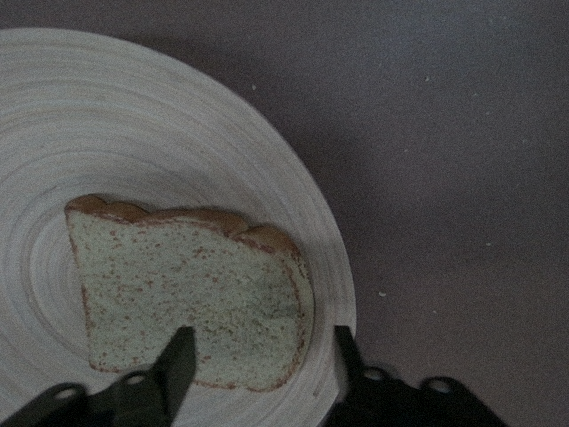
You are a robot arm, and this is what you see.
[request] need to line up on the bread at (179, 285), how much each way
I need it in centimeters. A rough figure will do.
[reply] 5 cm left / 2 cm up
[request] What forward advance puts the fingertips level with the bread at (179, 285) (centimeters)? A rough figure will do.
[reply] Around 3 cm
